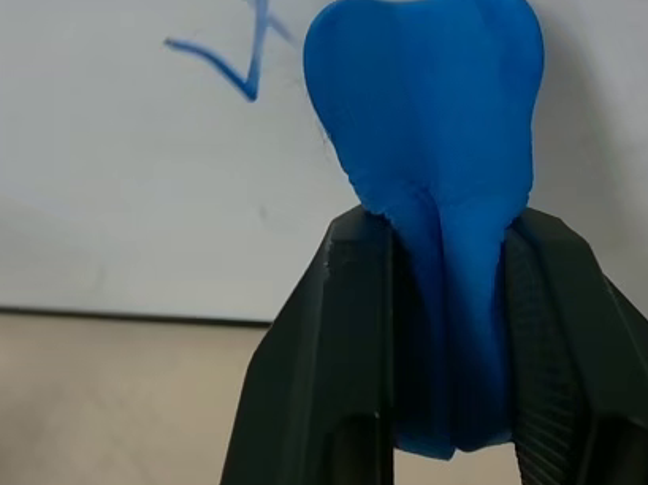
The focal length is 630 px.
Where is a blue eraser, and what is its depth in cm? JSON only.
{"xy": [422, 86], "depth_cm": 9.1}
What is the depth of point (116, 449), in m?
0.166
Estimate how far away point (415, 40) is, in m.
0.092
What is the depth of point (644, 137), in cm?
10.9
